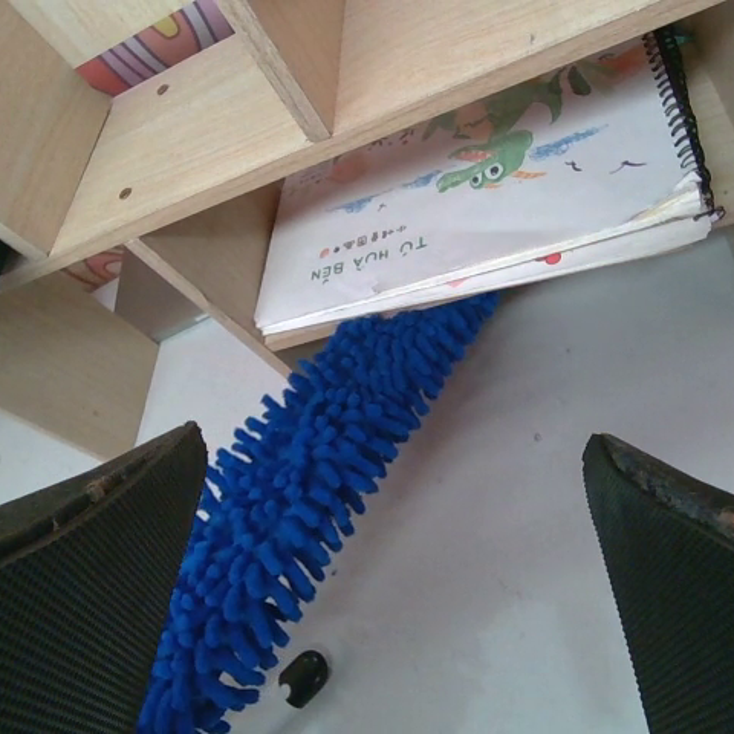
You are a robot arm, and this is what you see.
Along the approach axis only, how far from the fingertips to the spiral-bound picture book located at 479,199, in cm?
About 23.6 cm.
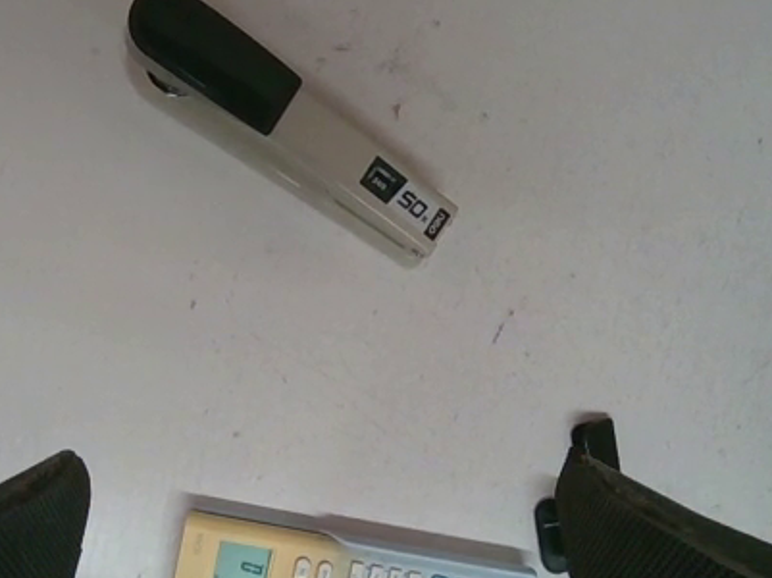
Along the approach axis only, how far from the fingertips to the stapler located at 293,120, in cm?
About 17.4 cm.
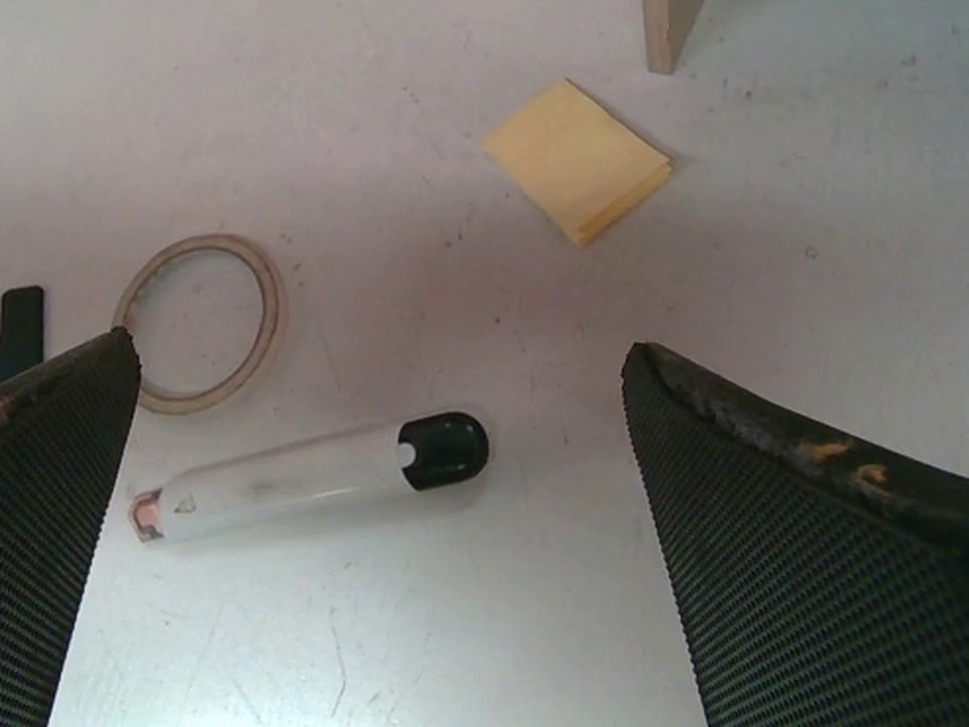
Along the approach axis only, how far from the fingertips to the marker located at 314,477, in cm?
About 5.3 cm.
